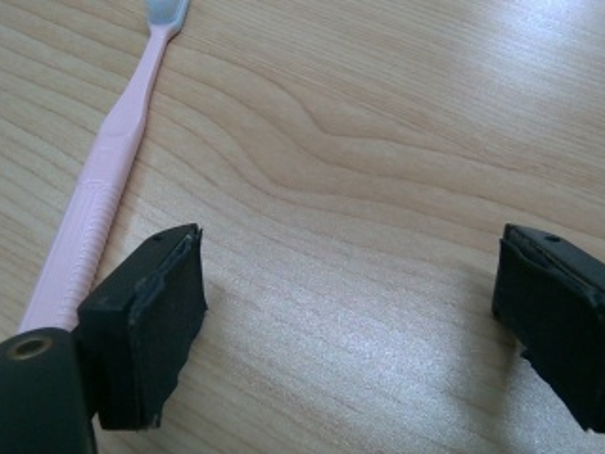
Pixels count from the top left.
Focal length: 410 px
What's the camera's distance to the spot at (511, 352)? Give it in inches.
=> It's about 3.9 in away.
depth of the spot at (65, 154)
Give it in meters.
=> I'd say 0.132 m.
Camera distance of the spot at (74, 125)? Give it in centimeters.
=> 13.8 cm or so.
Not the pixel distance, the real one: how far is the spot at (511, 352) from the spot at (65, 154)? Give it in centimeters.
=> About 14.2 cm, straight-line.
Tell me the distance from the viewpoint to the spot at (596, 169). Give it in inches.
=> Roughly 4.9 in.
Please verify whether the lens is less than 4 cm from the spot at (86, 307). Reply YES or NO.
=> NO
